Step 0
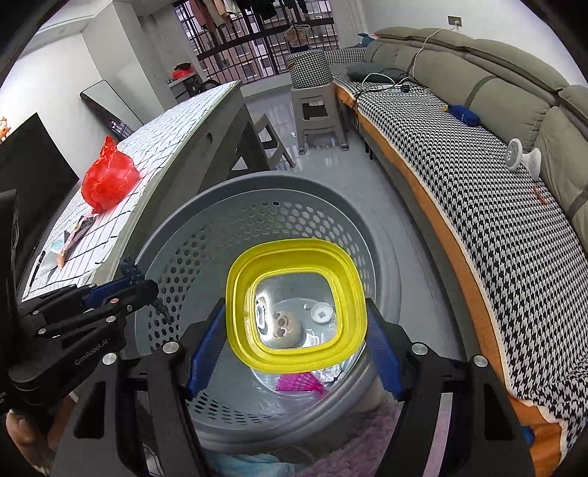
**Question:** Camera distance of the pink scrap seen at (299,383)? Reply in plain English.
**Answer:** Maybe 12.5 in.

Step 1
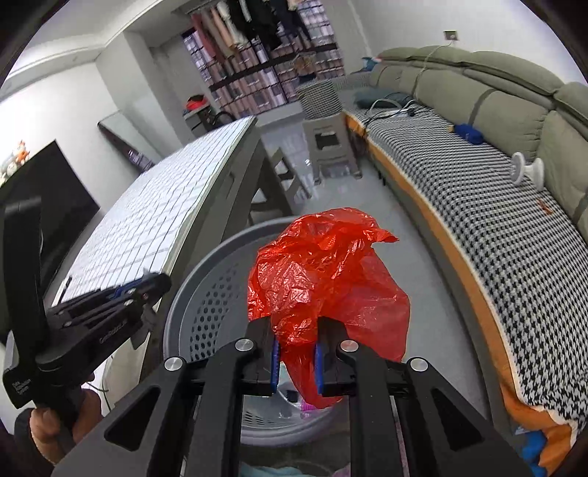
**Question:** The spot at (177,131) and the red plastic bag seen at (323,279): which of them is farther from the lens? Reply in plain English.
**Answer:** Looks like the spot at (177,131).

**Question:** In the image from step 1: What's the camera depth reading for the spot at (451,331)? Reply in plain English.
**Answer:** Looks like 26.1 in.

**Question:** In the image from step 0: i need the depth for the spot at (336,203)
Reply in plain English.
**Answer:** Somewhere near 7.9 in.

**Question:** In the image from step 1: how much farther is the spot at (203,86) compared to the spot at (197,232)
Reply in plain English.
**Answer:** Roughly 94.3 in.

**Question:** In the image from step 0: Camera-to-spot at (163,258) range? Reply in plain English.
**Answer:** It's 9.4 in away.

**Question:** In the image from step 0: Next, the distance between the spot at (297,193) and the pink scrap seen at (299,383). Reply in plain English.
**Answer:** Close to 11.3 in.

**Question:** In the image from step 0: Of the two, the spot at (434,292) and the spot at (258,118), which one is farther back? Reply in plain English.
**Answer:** I think the spot at (258,118).

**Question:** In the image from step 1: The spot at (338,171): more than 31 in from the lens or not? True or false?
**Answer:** True

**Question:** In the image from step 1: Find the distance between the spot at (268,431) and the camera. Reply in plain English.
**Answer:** Roughly 5.2 in.

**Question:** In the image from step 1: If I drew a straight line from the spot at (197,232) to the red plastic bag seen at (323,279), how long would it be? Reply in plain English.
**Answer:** Around 12.3 in, point to point.

